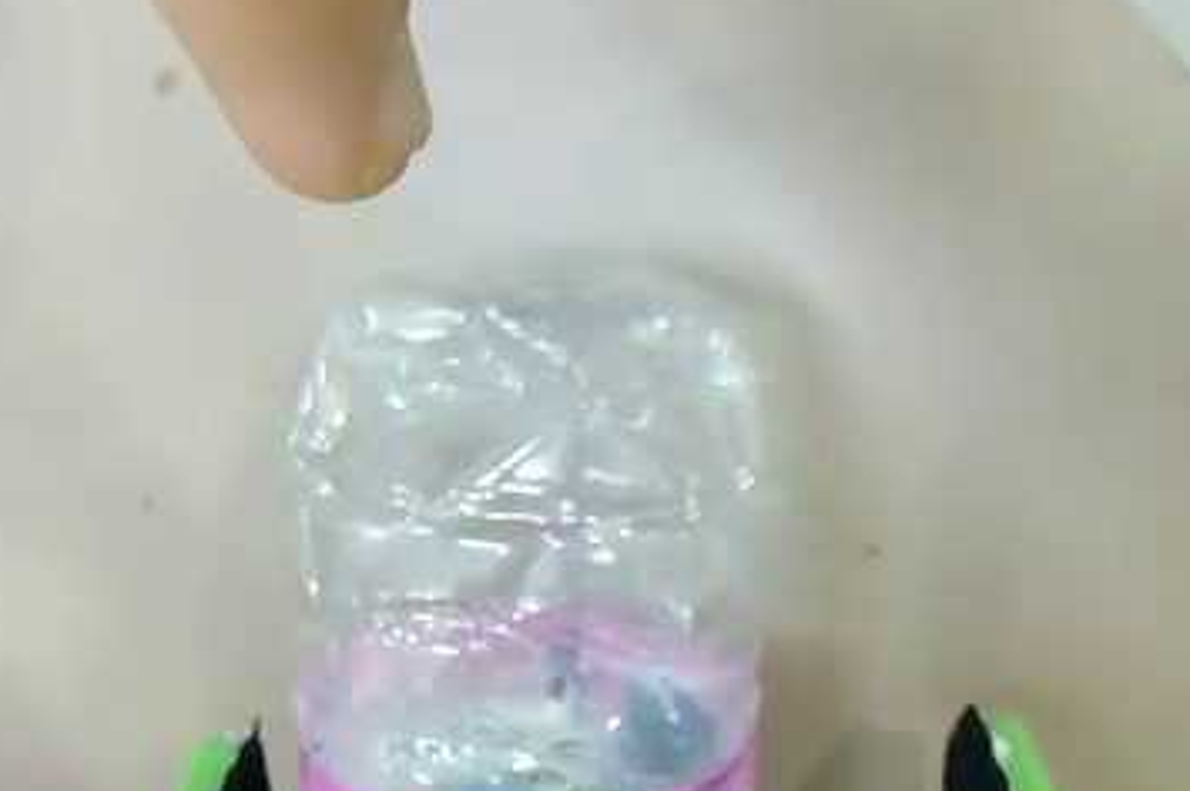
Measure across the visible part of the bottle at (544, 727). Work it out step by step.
True size ≈ 4.8 cm
Edge pixels: (303, 733), (755, 722)
Size in the image = √((755 − 303)² + (733 − 722)²) = 452 px
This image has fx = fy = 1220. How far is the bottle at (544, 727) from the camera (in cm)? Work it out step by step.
Depth = focal length × true size / size in the image = 1220 × 4.8 / 452 = 13.0 cm
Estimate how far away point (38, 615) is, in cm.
18.4
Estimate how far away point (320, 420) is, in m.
0.153
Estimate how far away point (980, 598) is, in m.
0.145
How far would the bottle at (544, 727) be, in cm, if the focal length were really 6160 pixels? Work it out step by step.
Depth = focal length × true size / size in the image = 6160 × 4.8 / 452 = 65.4 cm
